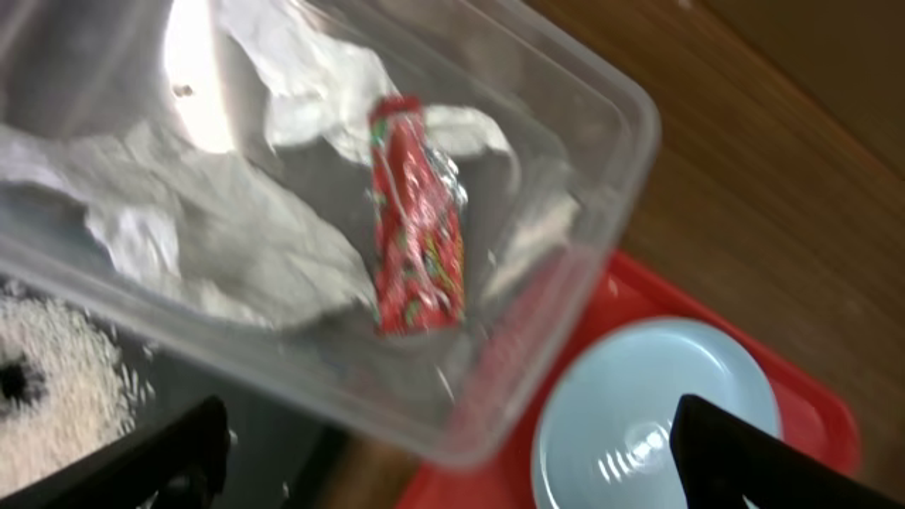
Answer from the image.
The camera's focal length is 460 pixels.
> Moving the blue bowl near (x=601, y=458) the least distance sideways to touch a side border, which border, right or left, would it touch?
right
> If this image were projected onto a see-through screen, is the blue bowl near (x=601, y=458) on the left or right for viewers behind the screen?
left
